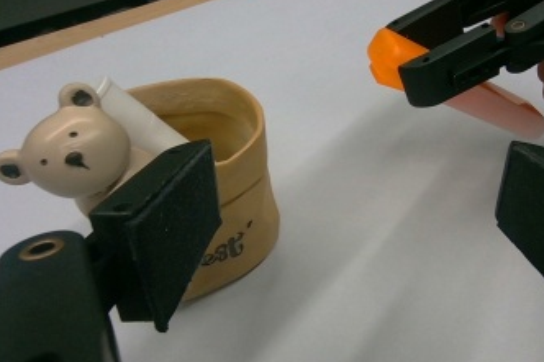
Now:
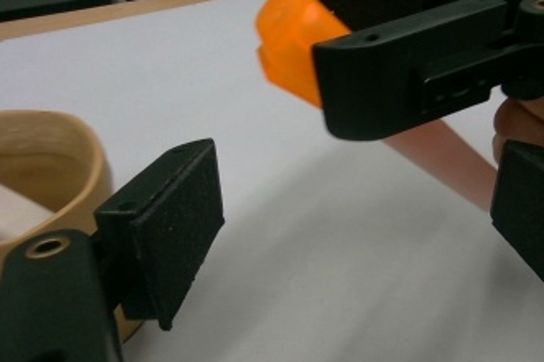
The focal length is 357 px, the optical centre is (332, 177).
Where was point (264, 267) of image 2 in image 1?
[361, 204]
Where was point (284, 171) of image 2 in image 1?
[362, 128]
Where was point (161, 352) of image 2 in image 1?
[294, 266]
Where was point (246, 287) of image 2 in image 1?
[349, 219]
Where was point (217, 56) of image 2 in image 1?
[282, 33]
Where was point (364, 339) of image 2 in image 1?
[453, 255]
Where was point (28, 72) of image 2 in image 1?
[132, 61]
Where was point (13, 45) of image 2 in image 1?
[114, 39]
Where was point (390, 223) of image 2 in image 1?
[462, 166]
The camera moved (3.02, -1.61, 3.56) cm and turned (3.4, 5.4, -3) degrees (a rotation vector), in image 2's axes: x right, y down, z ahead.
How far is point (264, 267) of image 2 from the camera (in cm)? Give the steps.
In image 1: (361, 204)
Lens distortion: small
Corrected for the turn = (361, 204) rotated by (-3.4, -5.4, 3) degrees = (325, 226)
Shift in x = 325 - 264 = 61 px
Pixels from centre = 325 - 332 = -7 px
Depth = (focal length × move right - pixels from centre × move ahead) / shift = (357 × 3.02 - (-7) × 3.56) / 61 = (1078.14 - (-24.92)) / 61 = 1103.06 / 61 = 18.1 cm
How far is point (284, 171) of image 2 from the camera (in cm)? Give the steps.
In image 1: (362, 128)
Lens distortion: small
Corrected for the turn = (362, 128) rotated by (-3.4, -5.4, 3) degrees = (330, 150)
Shift in x = 330 - 284 = 46 px
Pixels from centre = 330 - 332 = -2 px
Depth = (focal length × move right - pixels from centre × move ahead) / shift = (357 × 3.02 - (-2) × 3.56) / 46 = (1078.14 - (-7.12)) / 46 = 1085.26 / 46 = 23.6 cm
